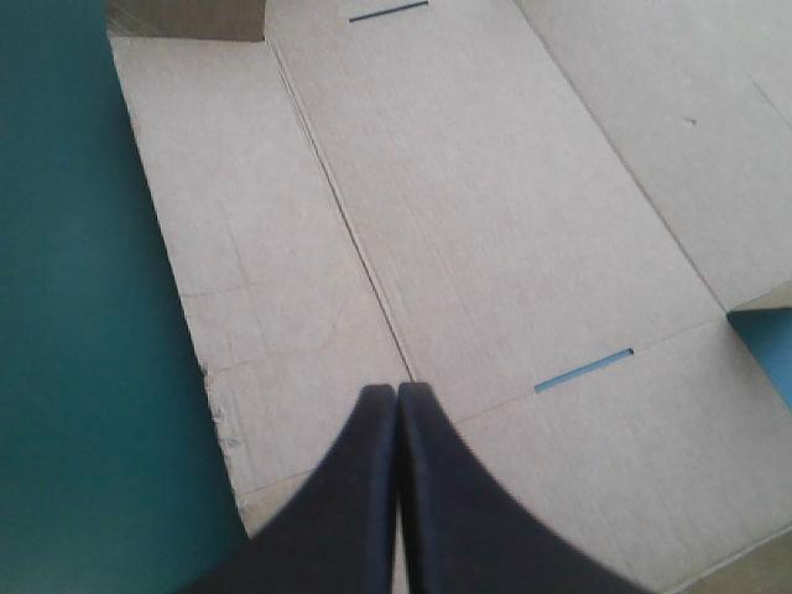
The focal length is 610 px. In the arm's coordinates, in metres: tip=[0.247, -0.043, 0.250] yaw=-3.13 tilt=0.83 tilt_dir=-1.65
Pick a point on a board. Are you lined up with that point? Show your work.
Board: at (495, 223)
Spot straight below the gripper: (362, 512)
Error right in the picture ≈ 0.079 m
Error up in the picture ≈ 0.154 m
Picture right, in the arm's axes = (cos(yaw), sin(yaw)) = (cos(-3.13), sin(-3.13)) = (-1.000, -0.012)
Picture up, in the arm's axes = (-sin(yaw), cos(yaw)) = (0.012, -1.000)
Move = error right × picture right + error up × picture up = 0.079 × (-1.000, -0.012) + 0.154 × (0.012, -1.000) = (-0.077, -0.155) m
Target = tip + move = (0.247, -0.043) + (-0.077, -0.155) = (0.170, -0.198) m
Length of the move = √((-0.077)² + (-0.155)²) = 0.173 m
Lined up (within 0.02 m)? 0.173 ≥ 0.02, so no
